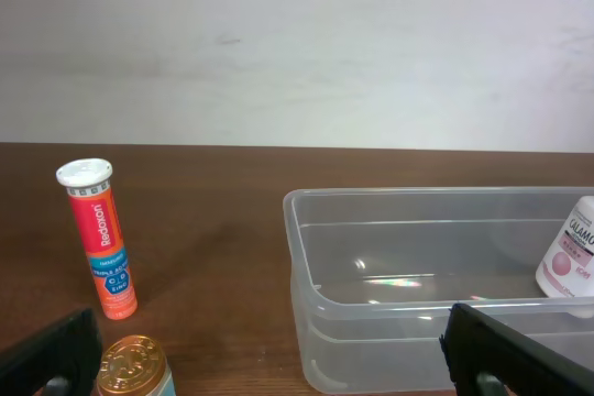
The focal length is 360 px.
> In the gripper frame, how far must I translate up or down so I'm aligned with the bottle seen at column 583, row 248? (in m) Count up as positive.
-0.092
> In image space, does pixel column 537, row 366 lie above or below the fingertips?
below
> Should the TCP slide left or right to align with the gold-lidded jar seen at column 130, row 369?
left
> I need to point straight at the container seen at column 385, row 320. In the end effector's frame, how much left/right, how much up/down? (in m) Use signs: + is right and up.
[0.065, -0.083]
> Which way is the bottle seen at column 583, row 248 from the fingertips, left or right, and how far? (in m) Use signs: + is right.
0.254
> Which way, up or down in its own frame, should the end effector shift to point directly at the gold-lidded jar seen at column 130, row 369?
down
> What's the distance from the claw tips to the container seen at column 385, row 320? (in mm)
136
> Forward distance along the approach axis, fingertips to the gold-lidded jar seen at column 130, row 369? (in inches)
2.8
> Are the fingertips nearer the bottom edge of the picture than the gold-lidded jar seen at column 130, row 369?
no
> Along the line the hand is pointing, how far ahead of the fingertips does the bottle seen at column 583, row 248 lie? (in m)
0.174
